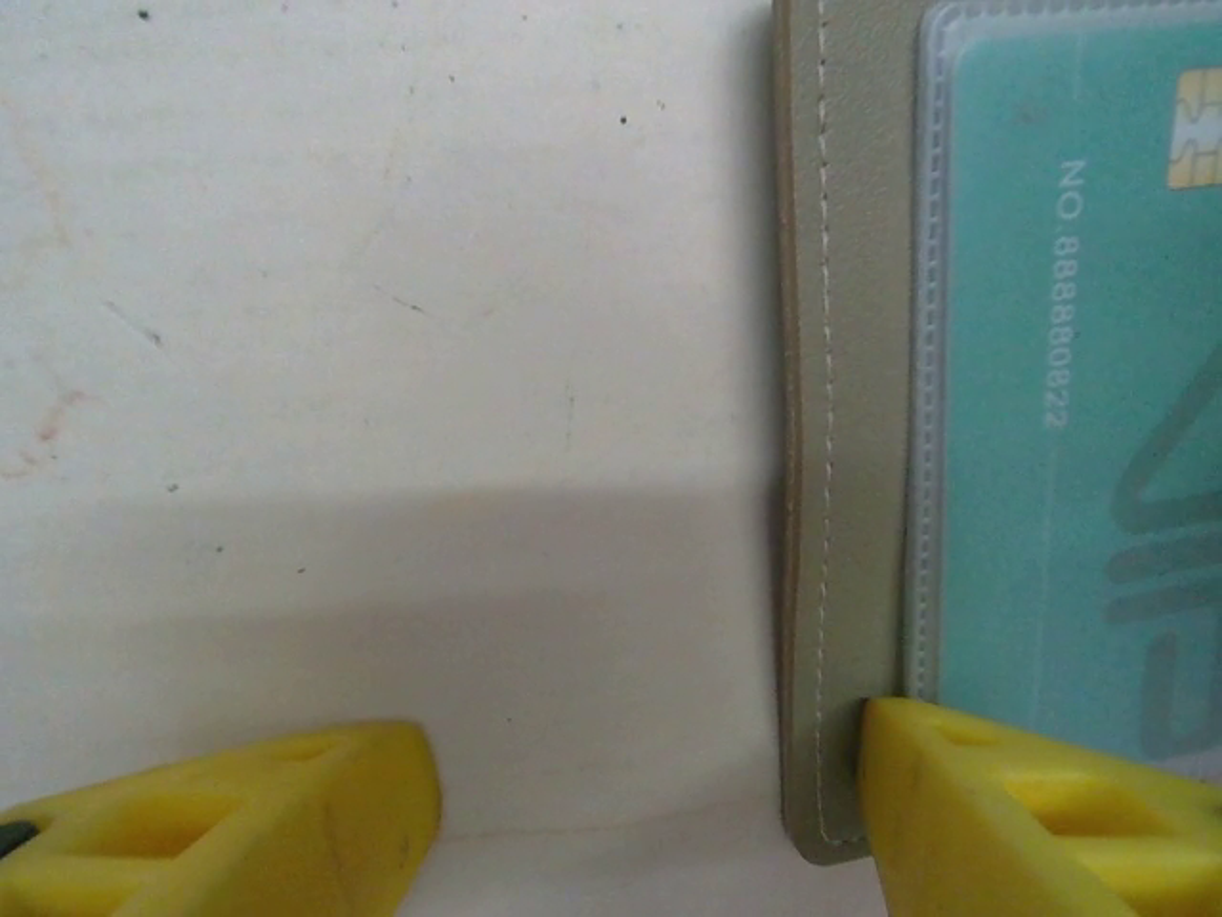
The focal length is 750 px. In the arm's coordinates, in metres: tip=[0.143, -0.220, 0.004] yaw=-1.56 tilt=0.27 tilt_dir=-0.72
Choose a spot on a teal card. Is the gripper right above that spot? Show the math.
Teal card: at (1066, 526)
Spot straight below the gripper: (624, 737)
Gap right in the image ≈ 0.047 m
Gap up in the image ≈ 0.028 m
Image right, in the arm's axes = (cos(yaw), sin(yaw)) = (cos(-1.56), sin(-1.56)) = (0.011, -1.000)
Image up, in the arm's axes = (-sin(yaw), cos(yaw)) = (1.000, 0.011)
Move = gap right × image right + gap up × image up = 0.047 × (0.011, -1.000) + 0.028 × (1.000, 0.011) = (0.029, -0.047) m
Target = tip + move = (0.143, -0.220) + (0.029, -0.047) = (0.172, -0.267) m
Length of the move = √(0.029² + (-0.047)²) = 0.055 m
Lined up (within 0.02 m)? 0.055 ≥ 0.02, so no
